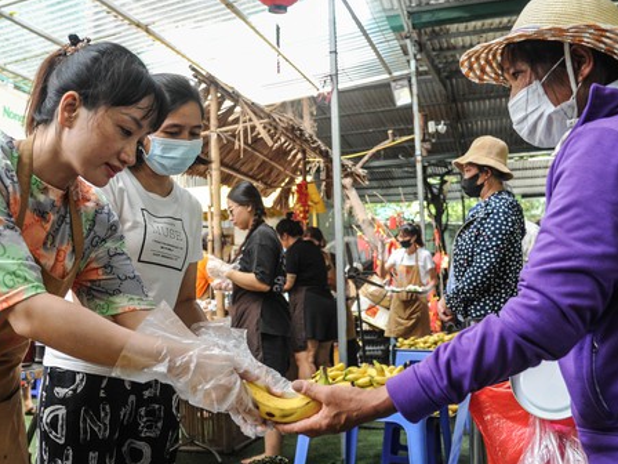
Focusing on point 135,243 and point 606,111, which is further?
point 135,243

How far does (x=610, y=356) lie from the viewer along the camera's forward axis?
1.24 metres

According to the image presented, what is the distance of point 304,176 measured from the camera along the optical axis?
1029 cm

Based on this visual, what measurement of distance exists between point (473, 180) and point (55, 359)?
3.52 meters

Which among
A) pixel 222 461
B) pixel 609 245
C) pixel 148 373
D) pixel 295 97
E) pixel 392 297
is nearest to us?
pixel 609 245

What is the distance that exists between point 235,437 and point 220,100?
4.15 m

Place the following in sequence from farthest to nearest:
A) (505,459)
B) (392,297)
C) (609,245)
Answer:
1. (392,297)
2. (505,459)
3. (609,245)

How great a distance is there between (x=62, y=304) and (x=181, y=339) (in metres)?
0.34

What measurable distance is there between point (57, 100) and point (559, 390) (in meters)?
1.90

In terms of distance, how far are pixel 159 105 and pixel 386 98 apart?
40.7 feet

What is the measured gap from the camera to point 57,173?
162 centimetres

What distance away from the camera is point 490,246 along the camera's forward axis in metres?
3.84

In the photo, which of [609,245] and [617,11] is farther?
[617,11]

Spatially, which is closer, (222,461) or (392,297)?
(222,461)

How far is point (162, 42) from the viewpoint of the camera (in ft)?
29.6

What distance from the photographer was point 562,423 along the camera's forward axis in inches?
80.7

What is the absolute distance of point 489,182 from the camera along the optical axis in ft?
14.7

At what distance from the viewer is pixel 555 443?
2.04m

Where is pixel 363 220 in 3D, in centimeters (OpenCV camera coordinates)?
(114, -25, 1209)

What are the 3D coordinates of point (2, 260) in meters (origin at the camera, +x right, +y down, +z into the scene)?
(-0.72, 0.07, 1.31)

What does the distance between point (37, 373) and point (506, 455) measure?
4572 millimetres

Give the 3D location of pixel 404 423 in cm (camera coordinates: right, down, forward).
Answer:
(58, 116, 348)

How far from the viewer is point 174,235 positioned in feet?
8.37
